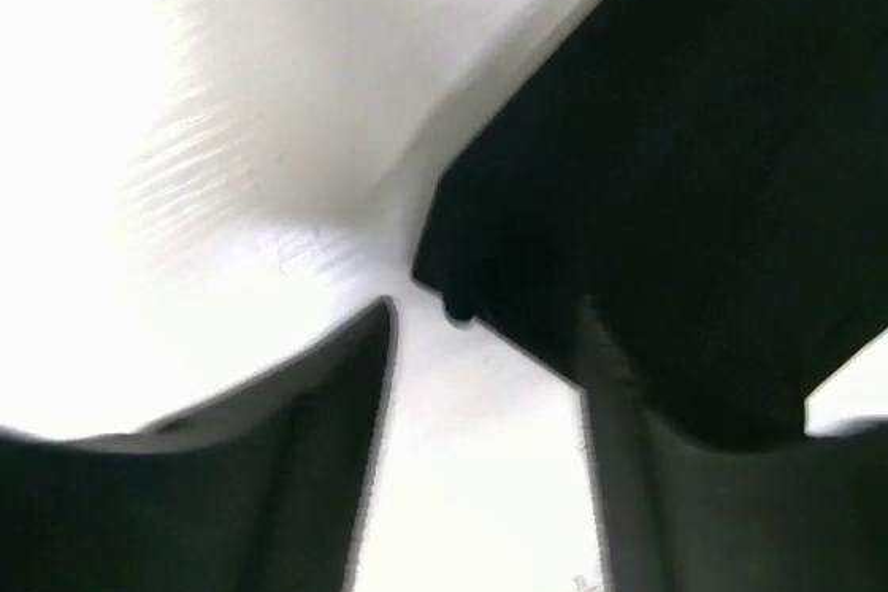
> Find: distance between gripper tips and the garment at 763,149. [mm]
98 millimeters.
